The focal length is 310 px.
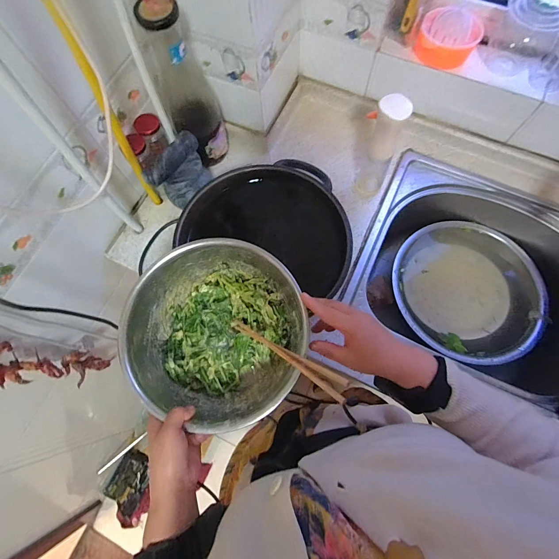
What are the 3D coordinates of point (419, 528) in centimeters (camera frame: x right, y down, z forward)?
(10.1, 17.9, 22.4)

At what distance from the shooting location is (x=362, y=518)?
0.257 meters

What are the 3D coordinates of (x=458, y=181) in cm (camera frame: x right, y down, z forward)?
(40.2, -21.9, 69.8)

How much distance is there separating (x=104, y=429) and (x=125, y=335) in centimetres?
104.5

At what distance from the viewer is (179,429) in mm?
373

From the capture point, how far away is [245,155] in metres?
0.730

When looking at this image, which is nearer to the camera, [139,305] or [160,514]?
[160,514]

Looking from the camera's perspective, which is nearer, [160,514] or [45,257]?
[160,514]

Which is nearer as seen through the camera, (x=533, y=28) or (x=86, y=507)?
(x=533, y=28)

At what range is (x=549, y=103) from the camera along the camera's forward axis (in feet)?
1.888

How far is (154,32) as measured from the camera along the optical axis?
0.474 meters

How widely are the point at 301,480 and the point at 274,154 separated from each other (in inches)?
25.39

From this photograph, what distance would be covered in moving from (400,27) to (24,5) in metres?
0.619

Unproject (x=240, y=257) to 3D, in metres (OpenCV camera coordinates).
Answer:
(-0.060, -0.034, 0.482)

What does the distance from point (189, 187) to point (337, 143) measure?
35.8cm

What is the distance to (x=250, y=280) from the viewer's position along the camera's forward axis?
1.682 ft

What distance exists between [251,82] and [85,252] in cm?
46.4

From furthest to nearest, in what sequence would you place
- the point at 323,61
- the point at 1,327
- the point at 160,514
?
the point at 323,61 > the point at 1,327 > the point at 160,514

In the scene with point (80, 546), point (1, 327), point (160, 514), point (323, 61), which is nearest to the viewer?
point (160, 514)

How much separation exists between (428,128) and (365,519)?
76.1cm

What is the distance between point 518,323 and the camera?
71.7 cm

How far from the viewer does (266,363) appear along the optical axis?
49.8cm

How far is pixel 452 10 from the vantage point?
21.77 inches
